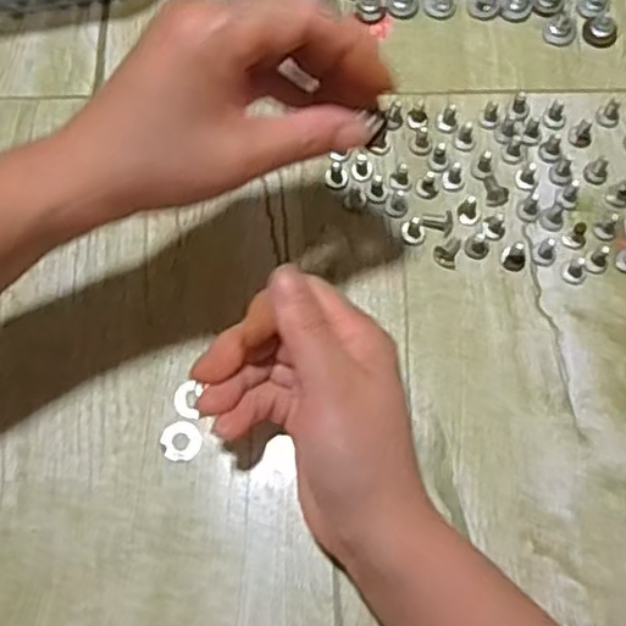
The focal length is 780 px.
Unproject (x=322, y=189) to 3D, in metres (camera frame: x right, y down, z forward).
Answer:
(0.005, -0.064, 0.400)

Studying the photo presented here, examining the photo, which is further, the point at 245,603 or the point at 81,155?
the point at 245,603

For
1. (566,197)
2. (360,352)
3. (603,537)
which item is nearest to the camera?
(360,352)

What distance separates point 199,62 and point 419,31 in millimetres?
207

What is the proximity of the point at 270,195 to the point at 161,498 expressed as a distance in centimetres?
15.8

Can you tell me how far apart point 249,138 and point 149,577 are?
197mm

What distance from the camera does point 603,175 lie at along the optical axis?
39.3 centimetres

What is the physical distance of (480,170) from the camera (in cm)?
39.7

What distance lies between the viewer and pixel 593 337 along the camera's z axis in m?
0.370

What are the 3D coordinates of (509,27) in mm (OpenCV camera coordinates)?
(108, -158, 426)

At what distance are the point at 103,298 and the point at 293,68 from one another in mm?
155

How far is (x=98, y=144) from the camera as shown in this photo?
0.268 meters

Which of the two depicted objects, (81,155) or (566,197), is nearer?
(81,155)

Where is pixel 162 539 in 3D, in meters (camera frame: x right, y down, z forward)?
(-0.066, 0.100, 0.350)

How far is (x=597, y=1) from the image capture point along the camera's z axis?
1.384ft

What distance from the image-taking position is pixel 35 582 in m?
0.346

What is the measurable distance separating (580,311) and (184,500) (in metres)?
0.205

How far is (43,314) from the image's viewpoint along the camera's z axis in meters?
0.385

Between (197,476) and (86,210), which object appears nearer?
(86,210)

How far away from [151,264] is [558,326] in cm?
20.1

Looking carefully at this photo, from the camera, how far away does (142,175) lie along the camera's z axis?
270 millimetres

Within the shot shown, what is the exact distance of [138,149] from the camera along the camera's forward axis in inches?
10.50

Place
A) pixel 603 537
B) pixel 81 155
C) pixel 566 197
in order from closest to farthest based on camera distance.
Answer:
pixel 81 155 < pixel 603 537 < pixel 566 197
